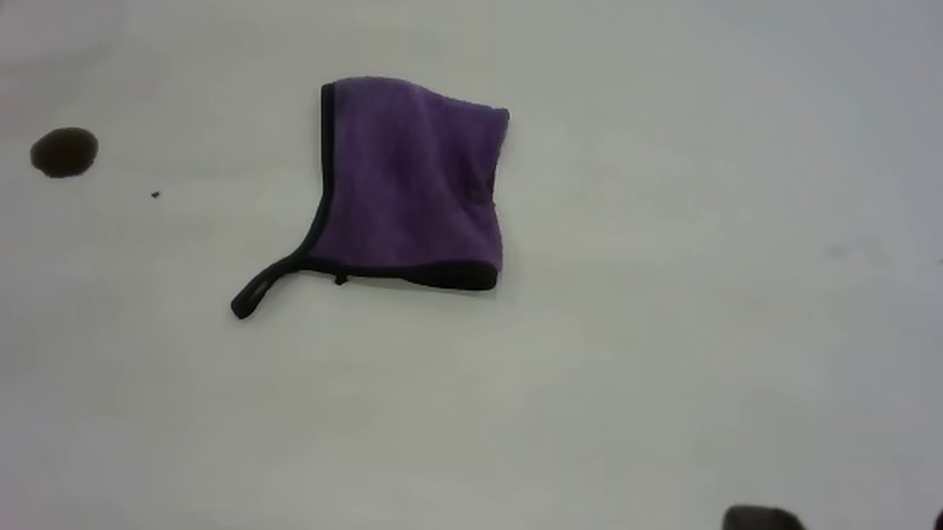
Operator: Which horizontal direction in the camera image points from the stain at [63, 152] toward the purple rag at [406, 211]: left or right?
Robot: right
Operator: Which arrow key, left or right, moves a cursor on this image from the stain at [63, 152] toward the purple rag at [406, 211]?
Robot: right
